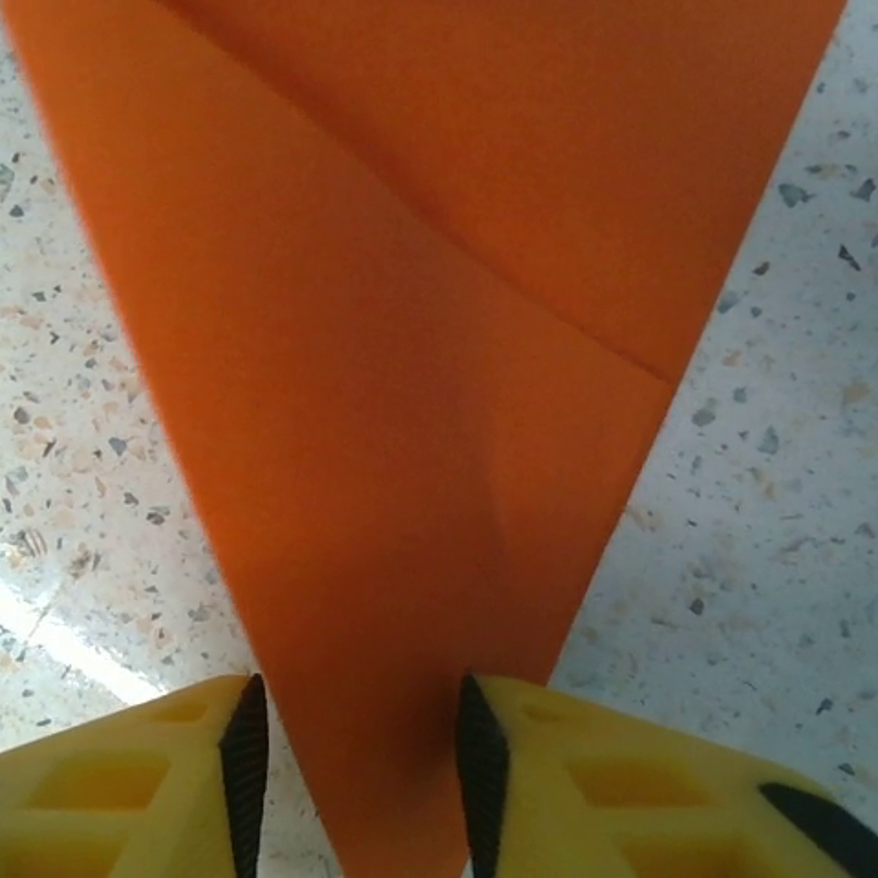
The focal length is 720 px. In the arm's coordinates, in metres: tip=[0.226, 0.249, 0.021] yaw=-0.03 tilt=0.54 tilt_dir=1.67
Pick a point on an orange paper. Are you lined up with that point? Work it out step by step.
Orange paper: pixel (416, 242)
Where the gripper would land: (368, 690)
Offset right in the picture ≈ 0.008 m
Offset up in the picture ≈ 0.065 m
Picture right, in the arm's axes = (cos(yaw), sin(yaw)) = (cos(-0.03), sin(-0.03)) = (1.000, -0.030)
Picture up, in the arm's axes = (-sin(yaw), cos(yaw)) = (0.030, 1.000)
Move = offset right × picture right + offset up × picture up = 0.008 × (1.000, -0.030) + 0.065 × (0.030, 1.000) = (0.010, 0.065) m
Target = tip + move = (0.226, 0.249) + (0.010, 0.065) = (0.236, 0.314) m
Length of the move = √(0.010² + 0.065²) = 0.066 m
Lined up (within 0.02 m)? 0.066 ≥ 0.02, so no
